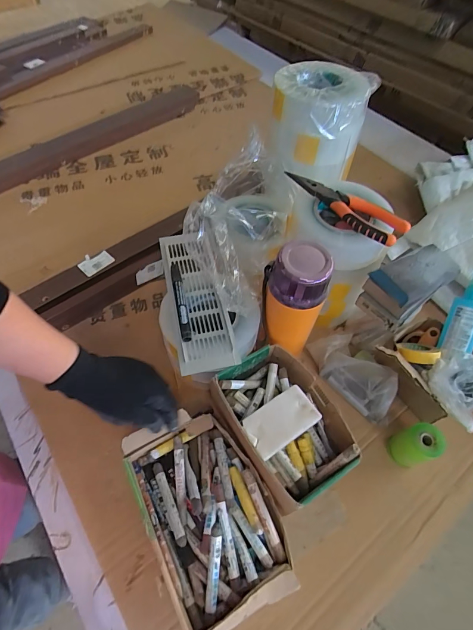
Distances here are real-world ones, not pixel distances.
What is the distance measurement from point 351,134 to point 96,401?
0.527 metres

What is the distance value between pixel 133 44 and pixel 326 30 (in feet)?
3.202

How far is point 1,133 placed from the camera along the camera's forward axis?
0.914 m

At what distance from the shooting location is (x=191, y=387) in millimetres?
559

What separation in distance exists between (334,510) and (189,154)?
0.891m

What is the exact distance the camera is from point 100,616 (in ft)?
1.336

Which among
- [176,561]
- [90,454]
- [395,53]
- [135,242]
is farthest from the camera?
[395,53]

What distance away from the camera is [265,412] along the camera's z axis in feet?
1.496

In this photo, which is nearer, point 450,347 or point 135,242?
point 450,347

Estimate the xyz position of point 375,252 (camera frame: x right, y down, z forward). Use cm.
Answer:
(19.1, -8.6, 46.8)

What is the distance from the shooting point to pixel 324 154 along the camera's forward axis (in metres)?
0.544

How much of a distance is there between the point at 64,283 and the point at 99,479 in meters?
0.350

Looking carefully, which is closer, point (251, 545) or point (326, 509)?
point (251, 545)

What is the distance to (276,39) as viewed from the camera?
189.5 centimetres

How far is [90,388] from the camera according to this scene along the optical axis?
36.0cm

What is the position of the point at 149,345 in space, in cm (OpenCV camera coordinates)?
(-15.0, 5.2, 59.1)

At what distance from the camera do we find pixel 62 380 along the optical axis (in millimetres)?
345

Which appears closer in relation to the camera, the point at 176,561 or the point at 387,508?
the point at 176,561

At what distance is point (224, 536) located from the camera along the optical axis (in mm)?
410

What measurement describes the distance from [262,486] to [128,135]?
97.3cm

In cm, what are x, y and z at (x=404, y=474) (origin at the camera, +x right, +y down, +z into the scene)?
(24.9, 23.5, 50.3)

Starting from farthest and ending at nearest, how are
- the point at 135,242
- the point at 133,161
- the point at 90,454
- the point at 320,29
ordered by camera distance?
the point at 320,29
the point at 133,161
the point at 135,242
the point at 90,454

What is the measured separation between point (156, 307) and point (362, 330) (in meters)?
0.379
